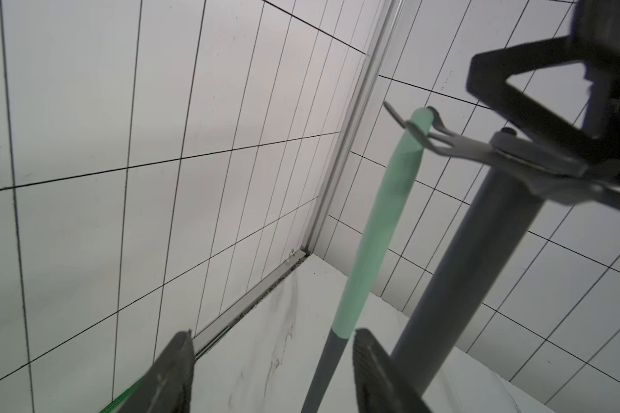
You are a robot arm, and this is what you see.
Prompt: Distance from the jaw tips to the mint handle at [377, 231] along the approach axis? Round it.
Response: 4cm

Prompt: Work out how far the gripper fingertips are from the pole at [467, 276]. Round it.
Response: 8cm

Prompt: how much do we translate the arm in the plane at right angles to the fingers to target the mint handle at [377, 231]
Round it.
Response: 5cm right; 1cm up

